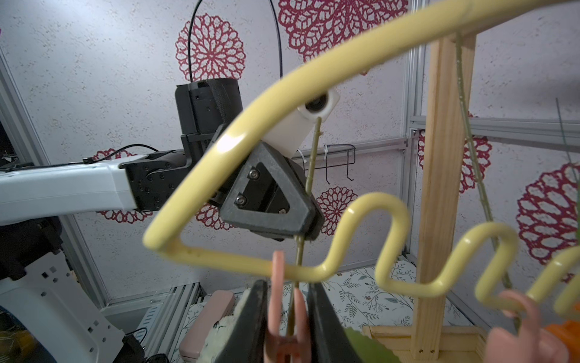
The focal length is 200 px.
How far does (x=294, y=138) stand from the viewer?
19.1 cm

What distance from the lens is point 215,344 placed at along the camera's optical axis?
40.8cm

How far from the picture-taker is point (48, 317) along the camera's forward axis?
27.9cm

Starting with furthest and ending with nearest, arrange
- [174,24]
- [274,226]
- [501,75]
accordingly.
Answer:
[174,24]
[501,75]
[274,226]

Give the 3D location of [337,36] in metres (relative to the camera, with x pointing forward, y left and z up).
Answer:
(0.543, -0.134, 0.353)

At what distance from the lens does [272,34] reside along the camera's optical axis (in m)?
0.52

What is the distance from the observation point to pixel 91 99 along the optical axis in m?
0.51

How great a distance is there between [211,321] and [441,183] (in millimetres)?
585

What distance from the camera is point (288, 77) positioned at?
2.15 inches

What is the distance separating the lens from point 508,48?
375 millimetres

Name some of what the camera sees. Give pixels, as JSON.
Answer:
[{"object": "stem", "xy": [309, 175]}, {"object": "pink clothespin", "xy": [277, 283]}]

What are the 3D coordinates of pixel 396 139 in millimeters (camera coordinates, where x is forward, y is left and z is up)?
(623, -334, 110)

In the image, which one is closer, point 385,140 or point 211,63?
point 211,63

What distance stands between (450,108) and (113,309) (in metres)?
0.96

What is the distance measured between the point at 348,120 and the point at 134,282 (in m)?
0.84

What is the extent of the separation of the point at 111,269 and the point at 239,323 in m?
0.82

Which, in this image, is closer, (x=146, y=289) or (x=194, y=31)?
(x=194, y=31)

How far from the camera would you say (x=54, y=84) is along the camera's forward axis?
19.38 inches
